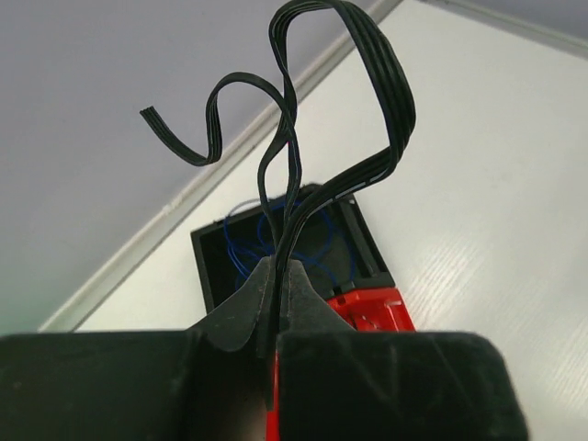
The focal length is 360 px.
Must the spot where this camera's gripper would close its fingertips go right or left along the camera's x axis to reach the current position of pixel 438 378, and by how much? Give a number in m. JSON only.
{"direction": "right", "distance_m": 0.018}

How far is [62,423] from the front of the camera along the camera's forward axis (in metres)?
0.029

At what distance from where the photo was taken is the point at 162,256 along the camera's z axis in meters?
0.466

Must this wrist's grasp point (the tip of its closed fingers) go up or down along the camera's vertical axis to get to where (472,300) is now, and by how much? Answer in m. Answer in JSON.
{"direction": "down", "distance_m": 0.061}

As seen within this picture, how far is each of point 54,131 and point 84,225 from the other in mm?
126

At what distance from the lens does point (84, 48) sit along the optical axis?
31.9cm

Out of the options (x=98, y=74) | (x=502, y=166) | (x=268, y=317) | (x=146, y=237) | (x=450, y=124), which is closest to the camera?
(x=268, y=317)

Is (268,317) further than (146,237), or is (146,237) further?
(146,237)

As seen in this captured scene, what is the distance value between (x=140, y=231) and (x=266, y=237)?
0.207m

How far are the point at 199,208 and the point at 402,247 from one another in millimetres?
267

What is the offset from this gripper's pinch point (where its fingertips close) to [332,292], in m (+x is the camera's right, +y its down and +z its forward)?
(0.037, 0.043, 0.172)

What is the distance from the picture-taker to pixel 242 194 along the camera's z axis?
1.569 feet

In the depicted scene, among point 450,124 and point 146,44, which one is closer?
point 146,44

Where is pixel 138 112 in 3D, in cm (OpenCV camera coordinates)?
(-17.4, -12.4, 39.3)

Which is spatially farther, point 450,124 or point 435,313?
point 450,124

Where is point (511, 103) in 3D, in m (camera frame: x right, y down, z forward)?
(0.270, -0.154, 0.448)

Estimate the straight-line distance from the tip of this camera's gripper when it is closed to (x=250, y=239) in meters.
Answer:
0.249

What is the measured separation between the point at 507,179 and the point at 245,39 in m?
0.355

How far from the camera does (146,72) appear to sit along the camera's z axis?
0.373 meters

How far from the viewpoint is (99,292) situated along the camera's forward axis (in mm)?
476

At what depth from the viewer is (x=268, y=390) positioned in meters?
0.073

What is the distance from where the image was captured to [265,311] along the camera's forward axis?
89 mm

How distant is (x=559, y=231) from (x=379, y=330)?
0.742ft

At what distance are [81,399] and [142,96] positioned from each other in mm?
416

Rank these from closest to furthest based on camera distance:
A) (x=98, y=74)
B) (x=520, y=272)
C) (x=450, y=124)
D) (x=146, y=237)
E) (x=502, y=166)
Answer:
(x=98, y=74), (x=520, y=272), (x=502, y=166), (x=450, y=124), (x=146, y=237)

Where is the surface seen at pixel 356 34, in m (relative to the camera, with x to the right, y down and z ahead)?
(0.015, -0.047, 0.087)

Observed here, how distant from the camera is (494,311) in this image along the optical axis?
359 millimetres
